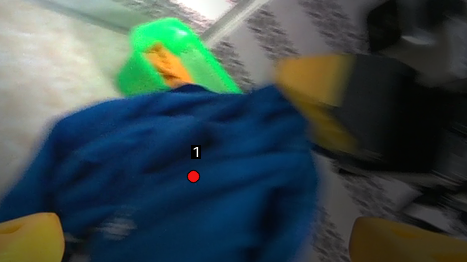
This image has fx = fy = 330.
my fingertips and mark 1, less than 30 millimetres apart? Nope
